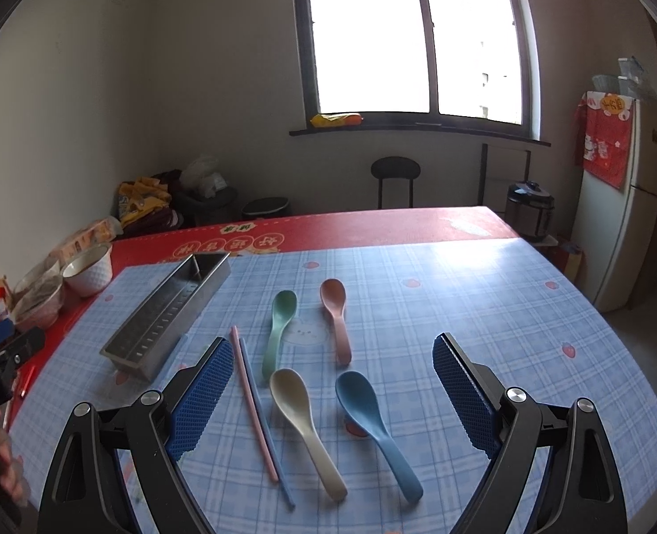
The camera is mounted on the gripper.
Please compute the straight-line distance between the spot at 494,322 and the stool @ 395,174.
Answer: 42 inches
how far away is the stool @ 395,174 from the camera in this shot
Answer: 49 inches
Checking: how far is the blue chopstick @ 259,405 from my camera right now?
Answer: 10 inches
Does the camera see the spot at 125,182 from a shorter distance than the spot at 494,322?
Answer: no
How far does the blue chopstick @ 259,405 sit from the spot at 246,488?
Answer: 4 inches
